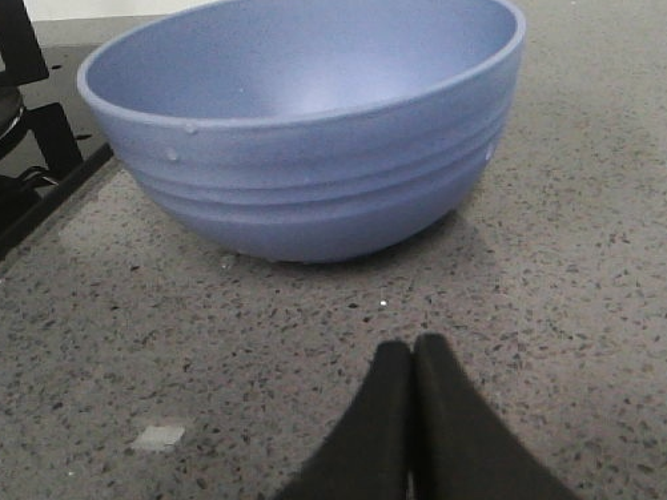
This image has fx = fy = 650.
Fingertips to the periwinkle ribbed bowl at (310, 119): how far? Reply in plain English.
=> It's 3.0 in.
